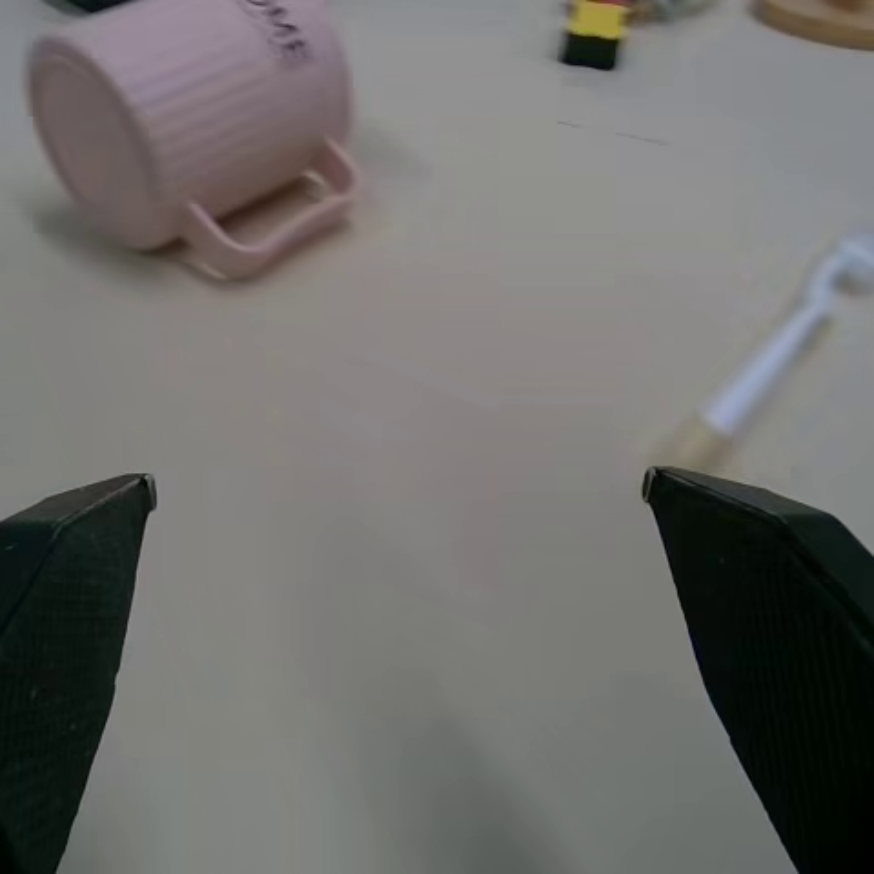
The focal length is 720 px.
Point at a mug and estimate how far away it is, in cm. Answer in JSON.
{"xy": [192, 119], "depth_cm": 23.0}
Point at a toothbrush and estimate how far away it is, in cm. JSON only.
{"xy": [785, 350], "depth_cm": 24.3}
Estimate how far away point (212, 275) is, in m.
0.268
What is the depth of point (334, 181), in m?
0.280
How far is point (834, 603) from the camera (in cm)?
6.4
